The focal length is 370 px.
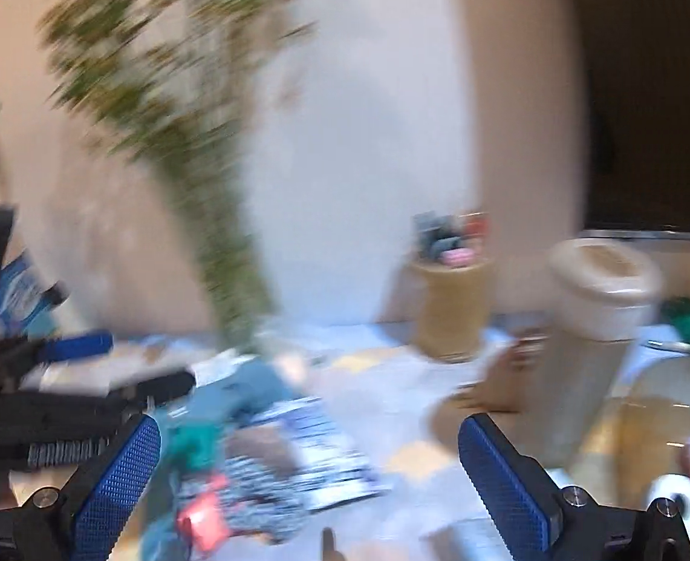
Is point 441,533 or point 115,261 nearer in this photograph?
point 441,533

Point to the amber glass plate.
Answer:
(623, 427)

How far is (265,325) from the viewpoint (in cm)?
42.1

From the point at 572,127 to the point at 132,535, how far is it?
640 mm

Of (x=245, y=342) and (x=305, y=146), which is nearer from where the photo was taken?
(x=305, y=146)

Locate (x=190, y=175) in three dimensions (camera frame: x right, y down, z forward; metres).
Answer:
(-0.153, -0.108, 0.339)

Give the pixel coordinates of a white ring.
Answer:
(676, 496)

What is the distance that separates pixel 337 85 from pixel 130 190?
0.307m

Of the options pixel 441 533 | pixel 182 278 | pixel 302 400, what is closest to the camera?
pixel 441 533

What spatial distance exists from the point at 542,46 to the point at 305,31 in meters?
0.264

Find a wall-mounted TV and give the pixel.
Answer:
(683, 63)

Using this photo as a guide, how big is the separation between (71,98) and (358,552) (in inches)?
20.09

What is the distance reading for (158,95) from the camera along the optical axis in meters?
0.283

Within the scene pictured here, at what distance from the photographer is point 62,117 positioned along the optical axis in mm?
379

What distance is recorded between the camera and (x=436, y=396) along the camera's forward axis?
0.359 m

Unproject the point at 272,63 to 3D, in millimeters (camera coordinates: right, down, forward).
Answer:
(-73, -241, 352)

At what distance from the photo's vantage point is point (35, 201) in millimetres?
446

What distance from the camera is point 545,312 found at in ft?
1.524

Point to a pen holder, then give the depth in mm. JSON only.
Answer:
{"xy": [451, 306], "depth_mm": 384}

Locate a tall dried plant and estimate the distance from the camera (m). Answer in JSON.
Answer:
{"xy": [194, 124], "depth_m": 0.314}

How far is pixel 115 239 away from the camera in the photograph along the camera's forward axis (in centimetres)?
47.7

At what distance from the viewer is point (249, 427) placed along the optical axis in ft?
0.913

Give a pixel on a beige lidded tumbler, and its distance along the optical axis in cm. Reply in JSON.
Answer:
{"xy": [598, 319], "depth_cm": 17.3}
